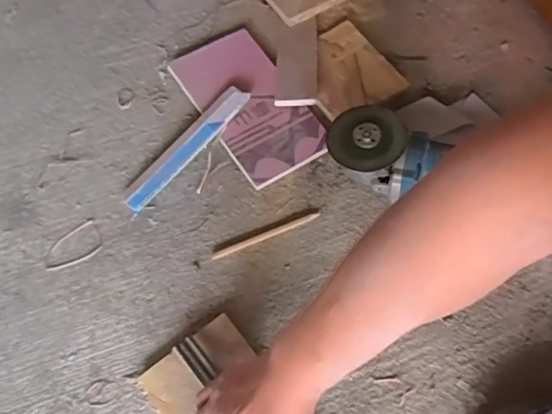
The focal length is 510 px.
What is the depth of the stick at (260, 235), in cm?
58.4
